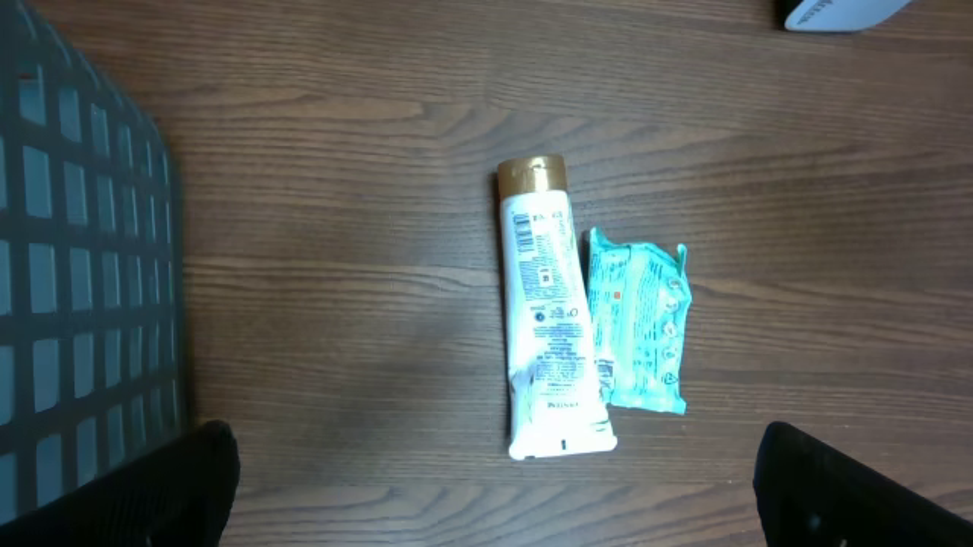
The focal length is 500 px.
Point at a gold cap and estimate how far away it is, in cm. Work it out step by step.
Pixel: (535, 173)
Opposite edges: (499, 180), (565, 171)
Span in pixels = √((565 - 499)² + (180 - 171)²) = 67 px
Actual span ≈ 4.6 cm
Distance from the camera = focal length · actual span / span in pixels = 500 · 4.6 / 67 = 34.3 cm
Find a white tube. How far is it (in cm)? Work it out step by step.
Pixel: (558, 415)
Opposite edges: (533, 158), (563, 453)
Span in pixels = √((563 - 533)² + (453 - 158)²) = 297 px
Actual span ≈ 20.6 cm
Distance from the camera = focal length · actual span / span in pixels = 500 · 20.6 / 297 = 34.7 cm
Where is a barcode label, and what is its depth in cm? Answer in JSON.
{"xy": [522, 221], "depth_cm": 33.2}
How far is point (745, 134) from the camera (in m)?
0.40
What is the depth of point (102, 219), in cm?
22.4
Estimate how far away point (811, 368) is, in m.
0.40
